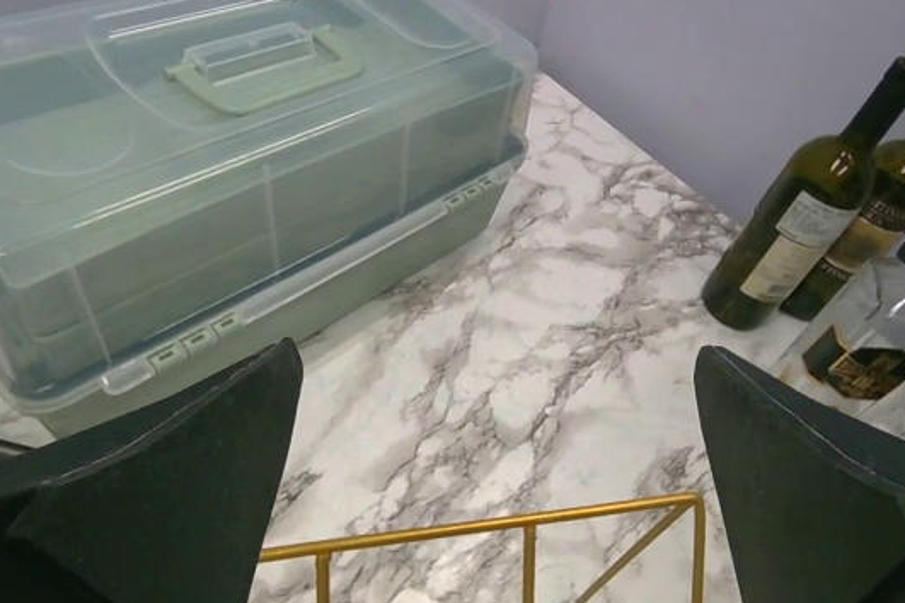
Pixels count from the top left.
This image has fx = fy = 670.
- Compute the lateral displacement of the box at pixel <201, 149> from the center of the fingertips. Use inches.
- Should be 6.9 inches to the left.
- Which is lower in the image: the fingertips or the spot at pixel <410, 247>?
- The fingertips are lower in the image.
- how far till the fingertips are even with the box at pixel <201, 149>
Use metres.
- Approx. 0.212 metres.
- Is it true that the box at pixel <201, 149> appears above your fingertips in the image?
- Yes.
